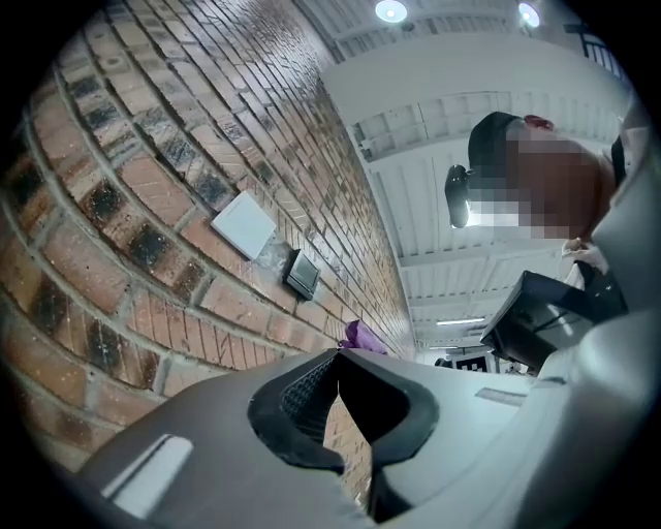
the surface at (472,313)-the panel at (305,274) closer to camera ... panel at (305,274)
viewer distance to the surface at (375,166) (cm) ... 119.3
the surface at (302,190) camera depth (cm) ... 39.0
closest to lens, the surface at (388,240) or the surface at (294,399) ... surface at (294,399)
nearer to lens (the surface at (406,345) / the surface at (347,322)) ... surface at (347,322)
